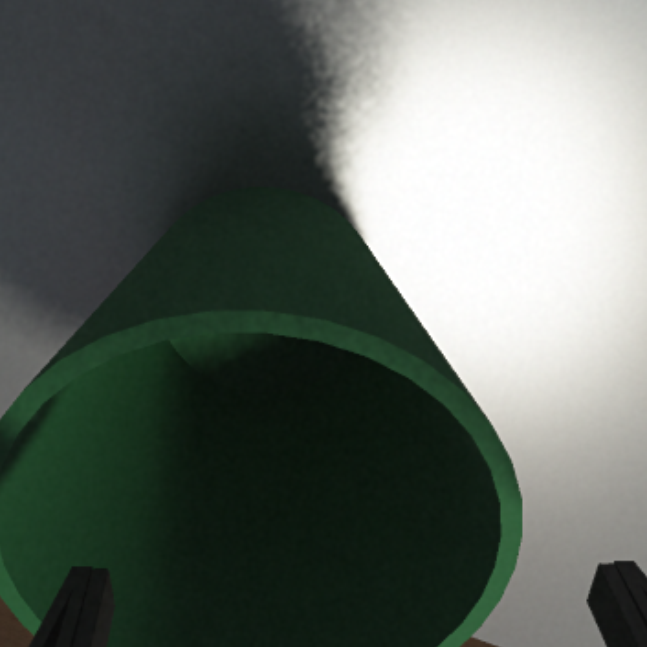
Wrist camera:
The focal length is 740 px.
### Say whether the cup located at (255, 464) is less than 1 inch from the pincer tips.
No.

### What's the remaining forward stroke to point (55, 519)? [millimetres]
26 millimetres.

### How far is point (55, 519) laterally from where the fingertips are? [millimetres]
46 millimetres to the left.

